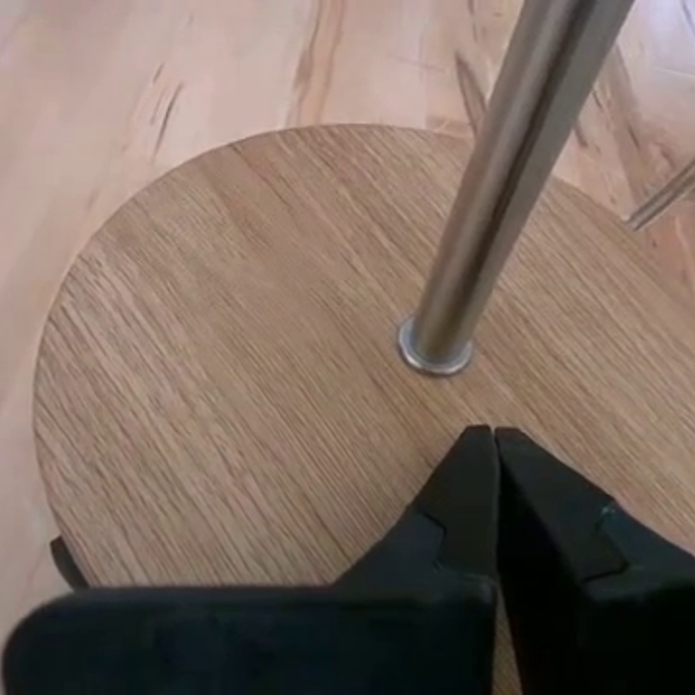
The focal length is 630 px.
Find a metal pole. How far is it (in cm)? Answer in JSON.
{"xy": [566, 31], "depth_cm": 6.8}
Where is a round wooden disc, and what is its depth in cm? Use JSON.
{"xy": [244, 431], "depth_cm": 10.8}
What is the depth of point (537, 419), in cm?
12.1
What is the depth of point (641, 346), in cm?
13.7
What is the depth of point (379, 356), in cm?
12.0
